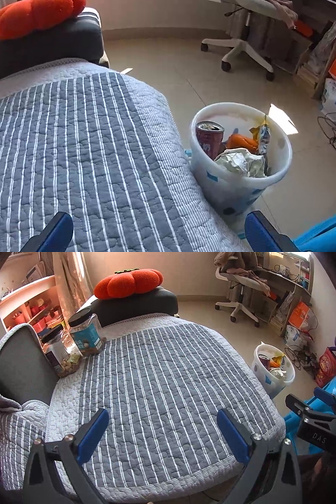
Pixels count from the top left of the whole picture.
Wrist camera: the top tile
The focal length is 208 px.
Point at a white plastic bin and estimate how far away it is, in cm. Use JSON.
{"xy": [229, 190], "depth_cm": 31.3}
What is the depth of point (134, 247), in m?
0.240
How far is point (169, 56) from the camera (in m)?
1.257
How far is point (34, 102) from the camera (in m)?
0.421
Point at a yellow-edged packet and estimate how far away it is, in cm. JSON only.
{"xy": [263, 135], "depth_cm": 33.0}
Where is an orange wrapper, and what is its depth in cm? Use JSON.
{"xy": [240, 142], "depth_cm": 36.5}
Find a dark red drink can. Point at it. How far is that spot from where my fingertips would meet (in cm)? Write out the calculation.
Where the fingertips would meet: at (161, 211), depth ≈ 12.9 cm
Dark red drink can: at (209, 136), depth ≈ 31.7 cm
Ahead = object depth − fingertip depth = 31.7 − 12.9 = 18.8 cm
Right of the fingertips ≈ 7.8 cm
Down from the fingertips ≈ -6.3 cm
Straight-line distance = √(ahead² + right² + down²) = √(18.8² + 7.8² + (-6.3)²) = 21.3 cm
